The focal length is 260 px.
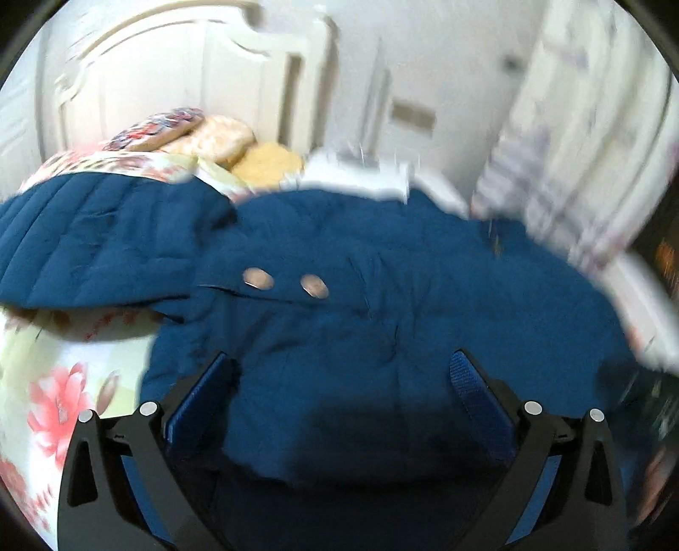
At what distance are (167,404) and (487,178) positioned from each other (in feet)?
3.059

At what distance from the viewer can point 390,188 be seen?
70.5 centimetres

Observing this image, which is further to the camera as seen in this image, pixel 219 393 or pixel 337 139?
pixel 337 139

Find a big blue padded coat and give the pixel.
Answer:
[382, 271]

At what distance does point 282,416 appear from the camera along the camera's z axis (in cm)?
10.3

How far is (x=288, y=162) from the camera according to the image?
741 millimetres

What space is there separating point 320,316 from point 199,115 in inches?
33.85

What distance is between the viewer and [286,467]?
0.279 feet

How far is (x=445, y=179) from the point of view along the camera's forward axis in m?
0.879

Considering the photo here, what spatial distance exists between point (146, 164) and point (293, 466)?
0.307 metres

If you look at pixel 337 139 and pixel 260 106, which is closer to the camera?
pixel 260 106

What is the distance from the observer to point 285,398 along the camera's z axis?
0.360 ft

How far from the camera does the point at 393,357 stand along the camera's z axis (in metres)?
0.135

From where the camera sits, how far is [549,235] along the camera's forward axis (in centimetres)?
56.1

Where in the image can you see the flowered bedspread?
(55, 394)

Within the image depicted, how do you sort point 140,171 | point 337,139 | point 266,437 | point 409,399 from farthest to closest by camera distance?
point 337,139 > point 140,171 > point 409,399 > point 266,437

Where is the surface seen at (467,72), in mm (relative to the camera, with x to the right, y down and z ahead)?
(477, -781, 661)

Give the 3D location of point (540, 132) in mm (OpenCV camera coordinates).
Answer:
(610, -451, 525)

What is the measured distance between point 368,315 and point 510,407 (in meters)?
0.099
